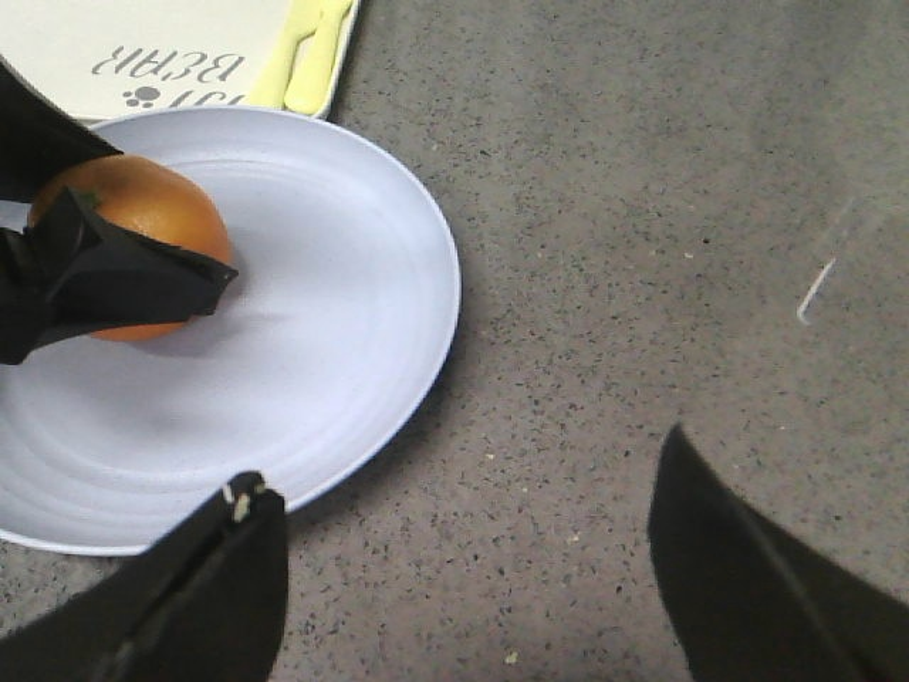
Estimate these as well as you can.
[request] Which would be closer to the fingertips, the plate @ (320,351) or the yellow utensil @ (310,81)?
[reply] That's the plate.
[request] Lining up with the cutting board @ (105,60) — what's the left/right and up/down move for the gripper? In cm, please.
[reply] Move 20.8cm to the left and 7.1cm up to align with the cutting board.
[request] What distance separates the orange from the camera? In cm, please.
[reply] Around 26.3cm.
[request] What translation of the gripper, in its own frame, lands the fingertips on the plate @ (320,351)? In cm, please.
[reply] The hand-frame displacement from the fingertips to the plate @ (320,351) is 6.0cm to the left, 4.4cm down and 17.6cm forward.
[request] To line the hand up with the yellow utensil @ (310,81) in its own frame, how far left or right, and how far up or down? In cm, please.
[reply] To center the yellow utensil @ (310,81) on the tool axis, the gripper moves 8.5cm to the left and 6.0cm up.
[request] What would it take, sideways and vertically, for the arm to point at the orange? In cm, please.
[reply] You'd go 12.2cm to the left and 2.5cm up.
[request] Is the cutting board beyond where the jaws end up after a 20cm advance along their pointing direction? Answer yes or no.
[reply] yes
